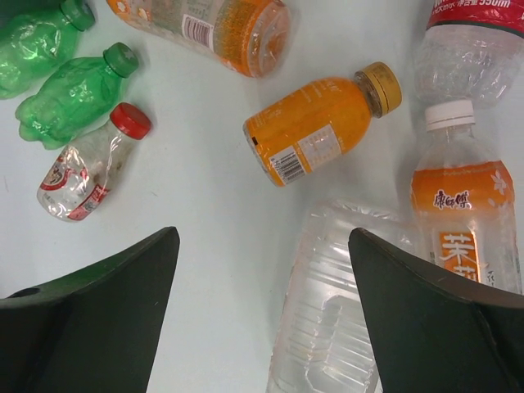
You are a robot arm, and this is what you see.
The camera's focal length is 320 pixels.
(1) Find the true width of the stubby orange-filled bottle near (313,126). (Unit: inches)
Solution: ~2.3 in
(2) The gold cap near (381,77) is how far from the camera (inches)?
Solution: ~9.2 in
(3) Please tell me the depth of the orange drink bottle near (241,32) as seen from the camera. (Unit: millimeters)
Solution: ~243 mm
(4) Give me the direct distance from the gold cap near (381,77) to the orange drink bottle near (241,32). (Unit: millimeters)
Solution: ~111 mm
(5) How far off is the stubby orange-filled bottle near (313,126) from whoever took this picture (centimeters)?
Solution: ~22.9 cm
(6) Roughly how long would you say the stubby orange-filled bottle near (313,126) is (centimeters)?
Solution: ~11.7 cm
